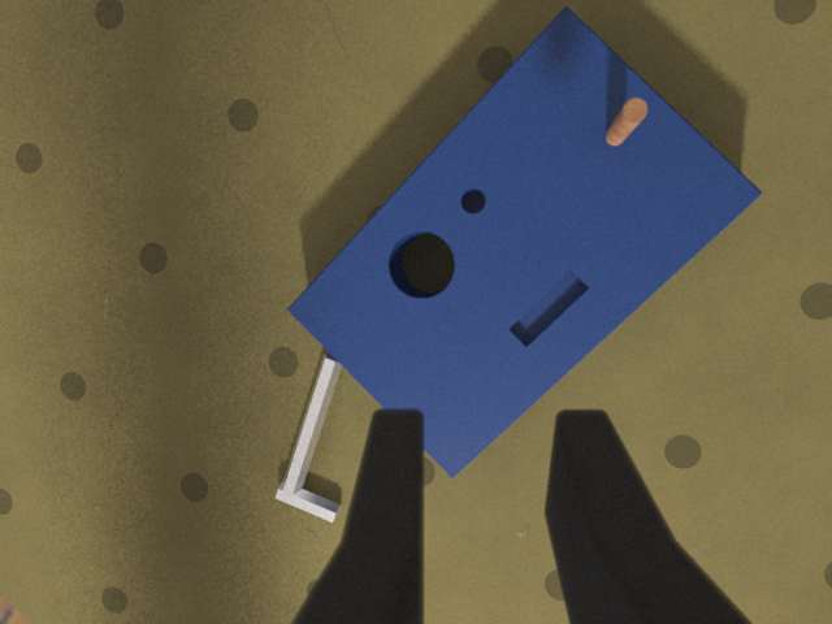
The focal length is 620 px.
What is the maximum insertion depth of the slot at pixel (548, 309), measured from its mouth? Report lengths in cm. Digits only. 0.3
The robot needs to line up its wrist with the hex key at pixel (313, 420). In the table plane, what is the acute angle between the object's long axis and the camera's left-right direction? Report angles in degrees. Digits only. 71
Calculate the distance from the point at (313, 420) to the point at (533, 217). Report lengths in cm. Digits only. 9.2
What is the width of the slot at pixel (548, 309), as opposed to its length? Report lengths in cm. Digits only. 0.7
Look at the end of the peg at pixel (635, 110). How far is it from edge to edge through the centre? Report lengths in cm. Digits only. 0.5
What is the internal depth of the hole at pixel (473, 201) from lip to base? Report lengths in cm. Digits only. 0.7
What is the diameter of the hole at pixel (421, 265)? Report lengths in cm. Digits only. 1.8
